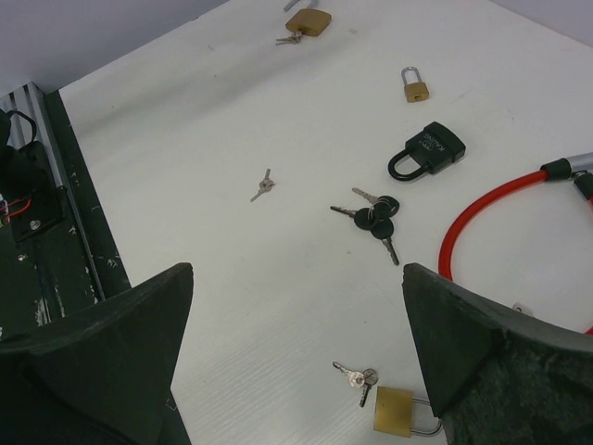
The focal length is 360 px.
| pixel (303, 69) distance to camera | 0.588 m |
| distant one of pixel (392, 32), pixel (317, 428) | pixel (392, 32) |
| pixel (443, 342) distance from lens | 0.107 m |
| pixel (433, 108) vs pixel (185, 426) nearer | pixel (185, 426) |
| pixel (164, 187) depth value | 0.514 m |
